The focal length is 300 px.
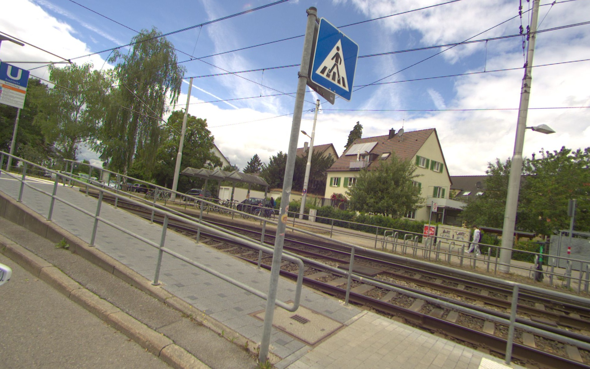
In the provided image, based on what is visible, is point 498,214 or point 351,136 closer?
point 498,214

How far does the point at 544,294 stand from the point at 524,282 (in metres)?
0.98

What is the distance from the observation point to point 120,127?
26.1 metres

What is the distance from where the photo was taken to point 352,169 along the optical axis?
125ft

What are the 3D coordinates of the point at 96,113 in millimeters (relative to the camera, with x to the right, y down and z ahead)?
(-23456, -8894, 35528)

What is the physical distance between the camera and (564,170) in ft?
79.2

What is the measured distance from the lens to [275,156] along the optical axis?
146 ft

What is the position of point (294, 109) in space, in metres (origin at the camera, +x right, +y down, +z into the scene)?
(-0.02, -0.71, 2.68)

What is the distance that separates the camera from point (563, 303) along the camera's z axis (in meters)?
7.52

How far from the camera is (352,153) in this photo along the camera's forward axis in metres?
42.0

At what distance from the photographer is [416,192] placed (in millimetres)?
27911

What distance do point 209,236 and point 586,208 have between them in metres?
27.7

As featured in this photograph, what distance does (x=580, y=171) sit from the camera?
781 inches

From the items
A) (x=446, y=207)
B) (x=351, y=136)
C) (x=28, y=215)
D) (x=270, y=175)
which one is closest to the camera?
(x=28, y=215)

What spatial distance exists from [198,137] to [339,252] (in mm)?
44643

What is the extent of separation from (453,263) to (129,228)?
10760mm

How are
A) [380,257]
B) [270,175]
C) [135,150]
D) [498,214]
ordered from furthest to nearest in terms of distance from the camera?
[270,175] > [135,150] > [498,214] > [380,257]

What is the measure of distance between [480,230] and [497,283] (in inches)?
584

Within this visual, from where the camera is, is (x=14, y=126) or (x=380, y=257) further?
(x=14, y=126)

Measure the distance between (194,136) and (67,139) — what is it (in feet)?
52.0

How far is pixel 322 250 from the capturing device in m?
11.5

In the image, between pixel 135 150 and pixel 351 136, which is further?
pixel 351 136

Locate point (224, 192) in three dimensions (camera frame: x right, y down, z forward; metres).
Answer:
(-10.19, -0.11, 42.84)
